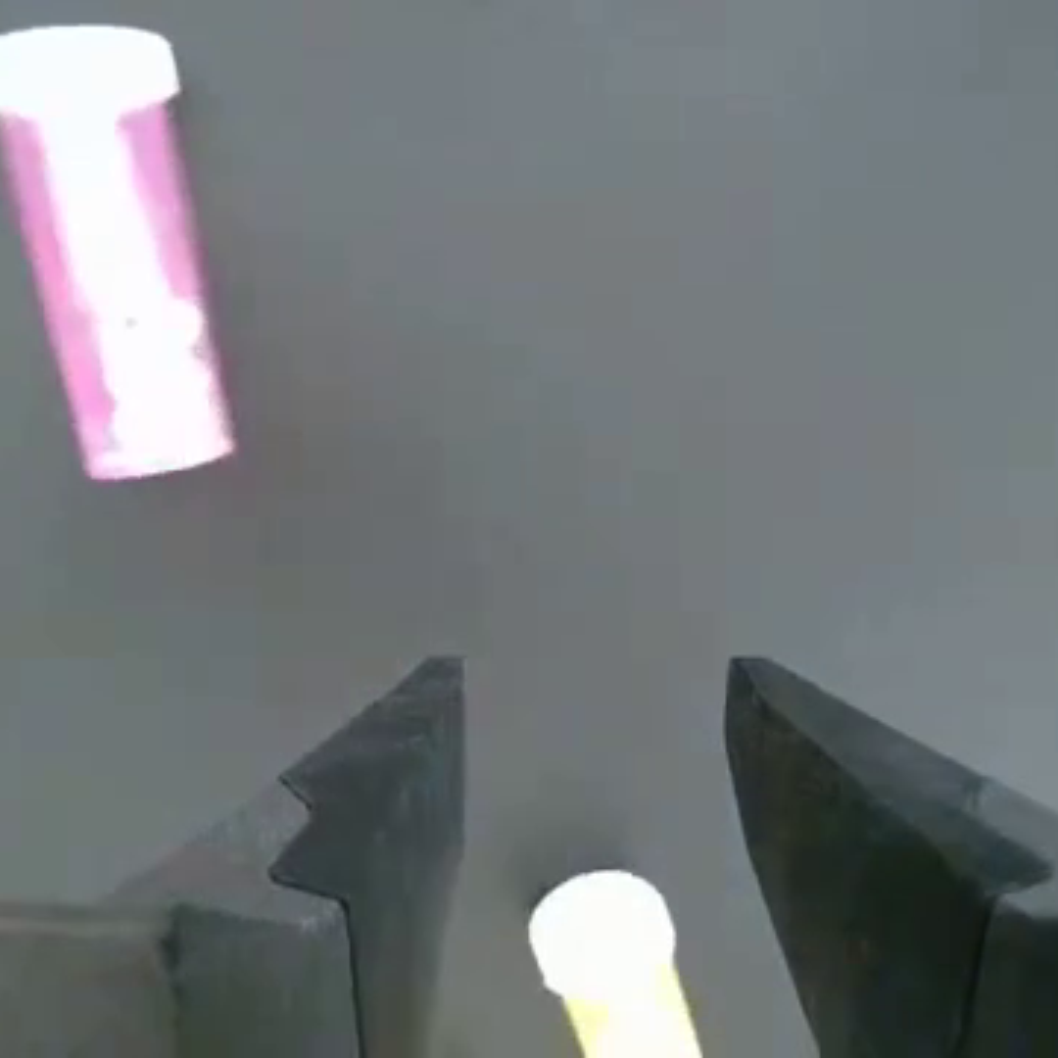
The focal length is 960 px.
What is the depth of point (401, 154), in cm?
16.5
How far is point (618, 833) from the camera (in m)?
0.20
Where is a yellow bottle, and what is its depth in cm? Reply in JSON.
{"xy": [601, 965], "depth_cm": 18.4}
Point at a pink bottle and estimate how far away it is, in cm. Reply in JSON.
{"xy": [110, 242], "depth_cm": 14.3}
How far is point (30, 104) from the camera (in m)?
0.13
